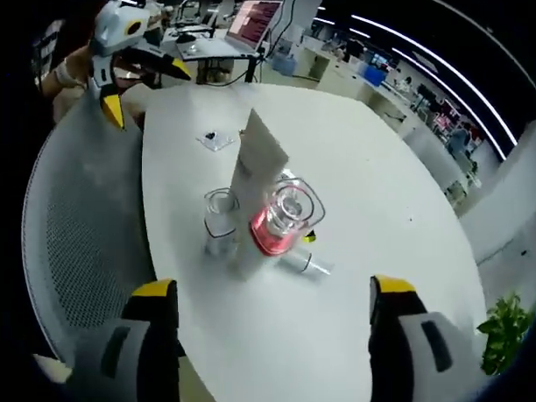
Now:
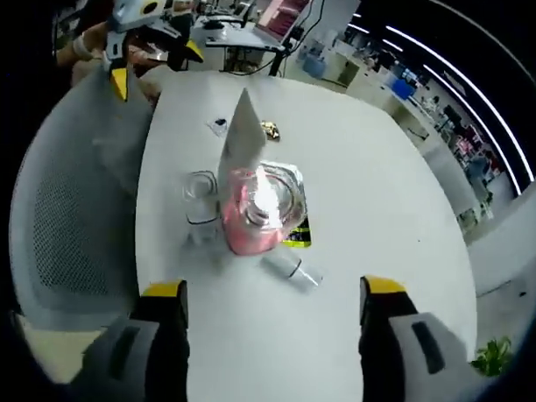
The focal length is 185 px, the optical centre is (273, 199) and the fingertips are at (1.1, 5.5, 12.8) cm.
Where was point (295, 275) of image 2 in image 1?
[308, 269]
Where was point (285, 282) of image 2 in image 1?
[299, 276]
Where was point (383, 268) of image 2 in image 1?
[384, 252]
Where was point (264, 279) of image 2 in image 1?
[280, 277]
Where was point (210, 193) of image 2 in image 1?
[233, 208]
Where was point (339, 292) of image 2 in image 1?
[348, 278]
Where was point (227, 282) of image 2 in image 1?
[249, 285]
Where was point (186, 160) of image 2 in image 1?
[186, 177]
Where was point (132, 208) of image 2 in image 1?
[141, 230]
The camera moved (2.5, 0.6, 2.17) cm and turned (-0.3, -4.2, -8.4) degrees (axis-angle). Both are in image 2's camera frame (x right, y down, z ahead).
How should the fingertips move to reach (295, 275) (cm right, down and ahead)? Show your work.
Match in image 1: (308, 269)
Lens distortion: small
Without the rotation = (308, 269) rotated by (0.3, 4.2, 8.4) degrees = (311, 274)
Shift in x = 311 - 295 = 16 px
Pixels from centre = 311 - 273 = 38 px
Depth = (focal length * move right - pixels from centre * move ahead) / shift = (185 * 2.5 - 38 * 2.17) / 16 = (462.5 - 82.46) / 16 = 380.04 / 16 = 23.8 cm
Right of the camera: about 3.1 cm
Down from the camera: about 10.6 cm
From the fingertips = (right, down, depth) - fingertips = (3.1, 10.6, 23.8) - (1.1, 5.5, 12.8) = (2.0, 5.1, 11.0) cm
Between the fingers? no
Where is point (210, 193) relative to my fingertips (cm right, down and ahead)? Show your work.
Match in image 1: (233, 208)
Lens distortion: small
Without the rotation = (233, 208) rotated by (0.3, 4.2, 8.4) degrees = (246, 202)
Shift in x = 246 - 210 = 36 px
Pixels from centre = 246 - 273 = -27 px
Depth = (focal length * move right - pixels from centre * move ahead) / shift = (185 * 2.5 - (-27) * 2.17) / 36 = (462.5 - (-58.59)) / 36 = 521.09 / 36 = 14.5 cm
Right of the camera: about -5.2 cm
Down from the camera: about -0.4 cm
From the fingertips = (right, down, depth) - fingertips = (-5.2, -0.4, 14.5) - (1.1, 5.5, 12.8) = (-6.3, -5.9, 1.7) cm
Between the fingers? no
